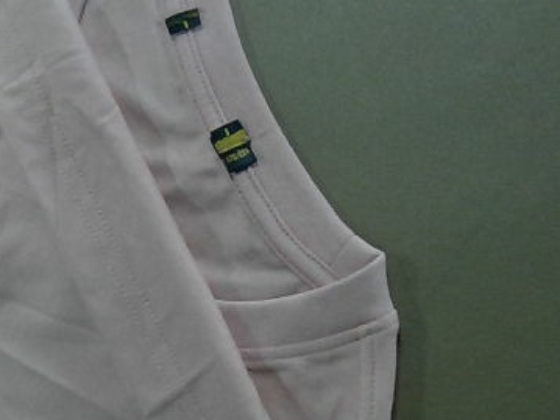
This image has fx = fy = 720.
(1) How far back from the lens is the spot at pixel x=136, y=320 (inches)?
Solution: 9.9 in.
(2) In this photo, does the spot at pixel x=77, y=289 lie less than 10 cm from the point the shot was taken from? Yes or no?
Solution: No.
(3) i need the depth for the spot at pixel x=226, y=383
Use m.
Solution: 0.241 m.
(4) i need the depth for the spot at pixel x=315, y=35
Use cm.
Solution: 25.4 cm.
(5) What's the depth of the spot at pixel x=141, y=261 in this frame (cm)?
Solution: 25.4 cm.
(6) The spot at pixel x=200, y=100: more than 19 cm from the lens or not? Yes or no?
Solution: Yes.
